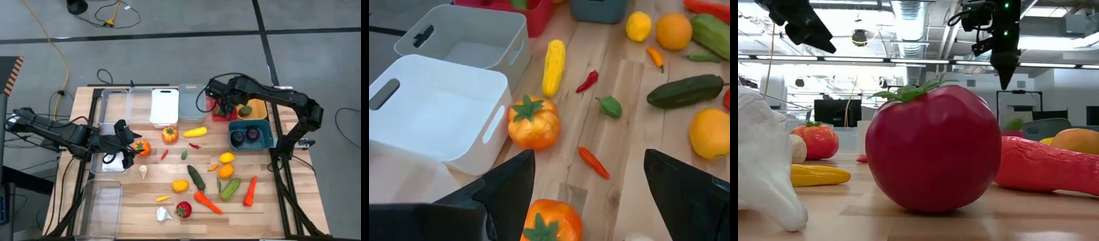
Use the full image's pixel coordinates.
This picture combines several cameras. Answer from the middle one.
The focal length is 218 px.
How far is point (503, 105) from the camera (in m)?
0.299
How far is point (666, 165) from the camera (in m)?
0.087
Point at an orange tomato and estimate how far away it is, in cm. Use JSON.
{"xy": [548, 223], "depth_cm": 21.7}
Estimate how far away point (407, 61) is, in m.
0.336
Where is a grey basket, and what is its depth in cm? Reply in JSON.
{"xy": [468, 33], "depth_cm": 44.8}
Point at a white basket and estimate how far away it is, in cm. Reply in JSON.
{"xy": [427, 106], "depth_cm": 38.0}
